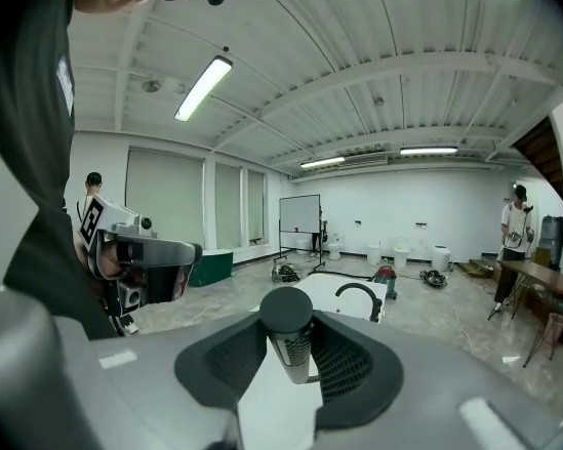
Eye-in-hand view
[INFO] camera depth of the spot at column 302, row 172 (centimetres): 560.0
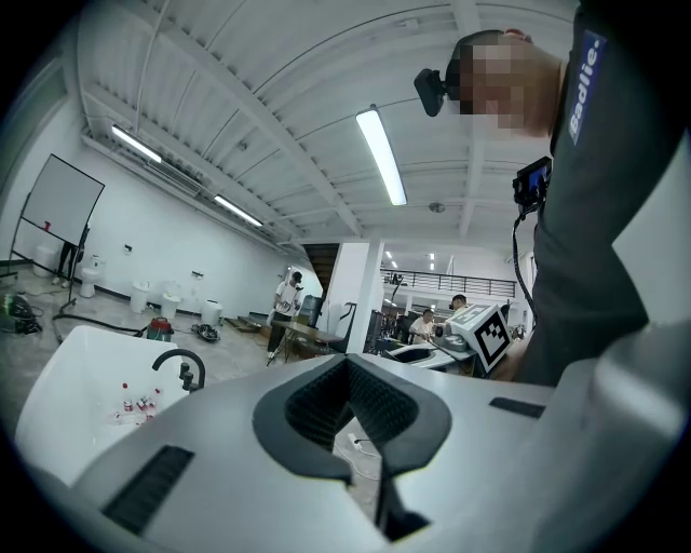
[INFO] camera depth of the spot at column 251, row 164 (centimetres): 213.8
